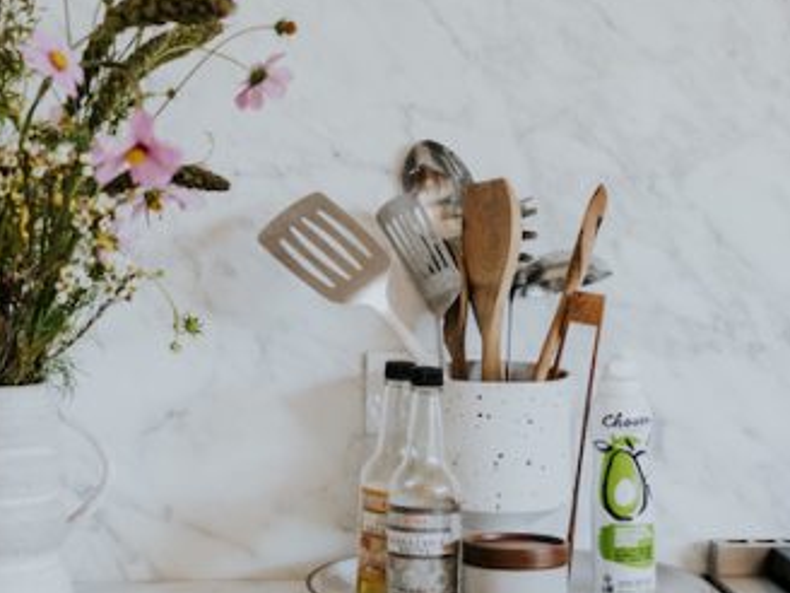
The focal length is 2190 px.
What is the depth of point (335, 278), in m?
1.92
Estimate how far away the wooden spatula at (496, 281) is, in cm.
185.8
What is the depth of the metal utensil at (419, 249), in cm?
194.2
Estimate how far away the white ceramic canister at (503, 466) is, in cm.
180.6
